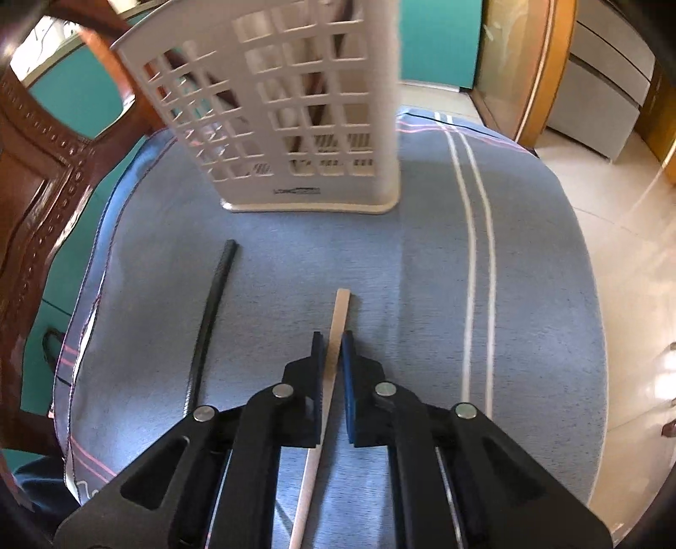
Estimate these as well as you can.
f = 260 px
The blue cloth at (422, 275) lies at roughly 13.5 cm from the camera.
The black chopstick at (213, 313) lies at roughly 14.2 cm from the camera.
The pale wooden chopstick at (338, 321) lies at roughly 13.1 cm from the camera.
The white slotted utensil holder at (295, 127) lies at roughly 11.5 cm from the camera.
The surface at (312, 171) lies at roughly 14.2 cm from the camera.
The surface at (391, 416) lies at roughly 6.9 cm from the camera.
